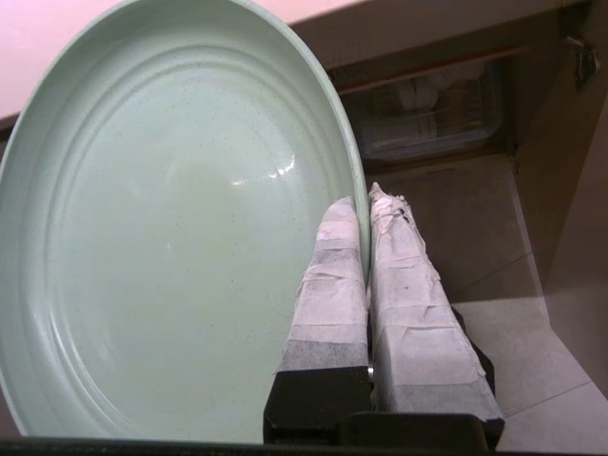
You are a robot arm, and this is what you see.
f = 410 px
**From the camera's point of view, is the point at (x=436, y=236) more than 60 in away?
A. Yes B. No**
B

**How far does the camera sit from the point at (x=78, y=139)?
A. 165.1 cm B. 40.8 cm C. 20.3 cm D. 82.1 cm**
C

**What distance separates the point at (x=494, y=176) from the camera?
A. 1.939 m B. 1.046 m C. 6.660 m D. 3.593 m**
B

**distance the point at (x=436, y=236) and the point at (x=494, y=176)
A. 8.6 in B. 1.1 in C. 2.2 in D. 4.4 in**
A

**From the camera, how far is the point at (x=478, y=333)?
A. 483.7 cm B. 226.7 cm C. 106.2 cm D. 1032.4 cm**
C

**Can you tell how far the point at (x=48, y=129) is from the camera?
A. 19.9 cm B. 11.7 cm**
A

